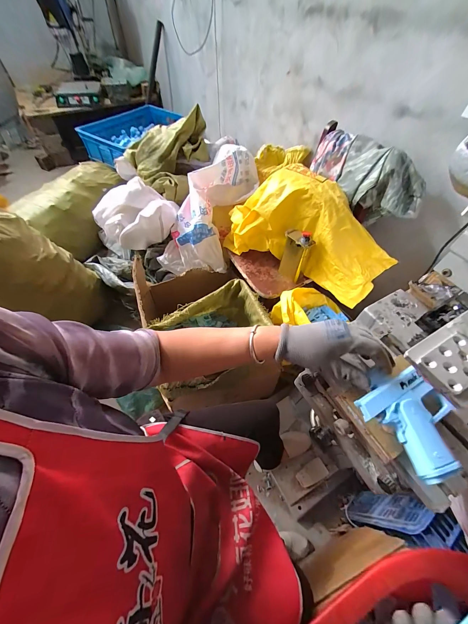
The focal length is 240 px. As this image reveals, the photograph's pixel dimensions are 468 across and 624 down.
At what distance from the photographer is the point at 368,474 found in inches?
13.60

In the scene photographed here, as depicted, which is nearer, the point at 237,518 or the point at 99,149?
the point at 237,518

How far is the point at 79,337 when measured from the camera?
270mm

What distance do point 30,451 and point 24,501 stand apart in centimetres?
3.1

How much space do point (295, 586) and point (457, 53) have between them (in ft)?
5.16

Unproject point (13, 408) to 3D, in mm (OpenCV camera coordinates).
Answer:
(-170, 74, 185)

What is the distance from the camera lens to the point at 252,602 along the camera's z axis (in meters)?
0.45

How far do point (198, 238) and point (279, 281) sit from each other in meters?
0.42

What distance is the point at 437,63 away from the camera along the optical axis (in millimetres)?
825

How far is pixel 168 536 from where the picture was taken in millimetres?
280

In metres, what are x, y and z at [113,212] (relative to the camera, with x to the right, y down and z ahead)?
(-0.661, -0.549, 1.316)

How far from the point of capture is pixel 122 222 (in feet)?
4.05

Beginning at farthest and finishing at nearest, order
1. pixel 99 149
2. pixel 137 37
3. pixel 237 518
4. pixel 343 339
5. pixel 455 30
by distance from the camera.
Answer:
pixel 137 37
pixel 99 149
pixel 455 30
pixel 237 518
pixel 343 339

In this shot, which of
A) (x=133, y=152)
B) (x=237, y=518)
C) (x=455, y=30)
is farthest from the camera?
(x=133, y=152)

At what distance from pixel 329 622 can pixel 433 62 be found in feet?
5.01

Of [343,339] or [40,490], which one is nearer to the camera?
[40,490]

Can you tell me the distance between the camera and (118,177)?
5.009ft

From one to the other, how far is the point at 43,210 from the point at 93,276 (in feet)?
1.56

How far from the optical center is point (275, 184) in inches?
35.94

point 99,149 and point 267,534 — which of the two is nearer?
point 267,534

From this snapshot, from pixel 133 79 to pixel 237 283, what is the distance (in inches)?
92.24

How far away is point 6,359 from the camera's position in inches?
7.59

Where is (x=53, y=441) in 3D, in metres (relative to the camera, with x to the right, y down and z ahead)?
(-0.150, 0.107, 0.198)
